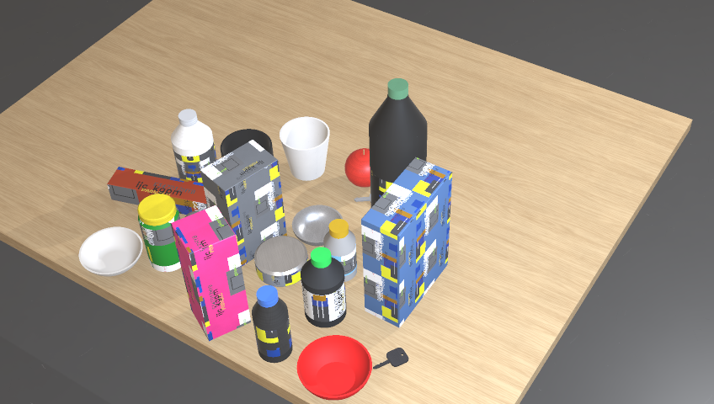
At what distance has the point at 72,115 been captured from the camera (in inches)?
74.54

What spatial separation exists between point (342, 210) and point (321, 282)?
262 mm

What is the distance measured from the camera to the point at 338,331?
1519mm

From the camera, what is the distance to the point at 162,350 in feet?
7.935

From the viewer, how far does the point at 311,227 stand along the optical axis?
1.666m

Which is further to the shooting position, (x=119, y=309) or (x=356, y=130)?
(x=119, y=309)

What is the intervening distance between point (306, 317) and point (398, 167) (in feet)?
0.888

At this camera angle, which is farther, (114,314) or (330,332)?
(114,314)

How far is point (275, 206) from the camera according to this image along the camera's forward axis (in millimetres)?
1591

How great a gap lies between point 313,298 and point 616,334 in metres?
1.174

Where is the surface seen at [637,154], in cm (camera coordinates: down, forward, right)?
(-8.4, 177.1, 49.8)

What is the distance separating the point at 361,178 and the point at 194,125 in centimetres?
29.3

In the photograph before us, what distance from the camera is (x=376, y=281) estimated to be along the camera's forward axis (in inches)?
57.99

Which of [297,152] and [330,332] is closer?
[330,332]

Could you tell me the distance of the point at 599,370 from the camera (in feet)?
7.673

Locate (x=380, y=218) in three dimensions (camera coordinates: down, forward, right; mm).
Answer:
(23, 1395, 32)

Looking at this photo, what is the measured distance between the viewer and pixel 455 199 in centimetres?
170.6
